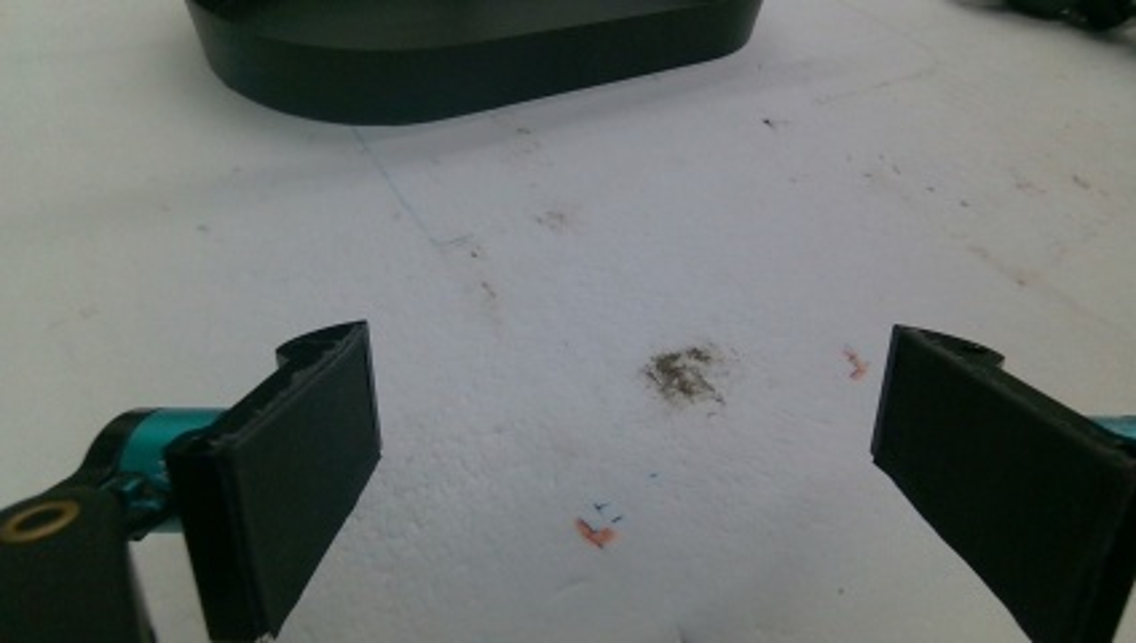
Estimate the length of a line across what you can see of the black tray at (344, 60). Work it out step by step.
True span ≈ 22.5 cm
Edge pixels: (210, 61), (705, 61)
Span in the image = 705 - 210 = 495 px
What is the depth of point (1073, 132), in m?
0.298
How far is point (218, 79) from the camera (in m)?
0.239
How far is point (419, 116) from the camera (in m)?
0.231
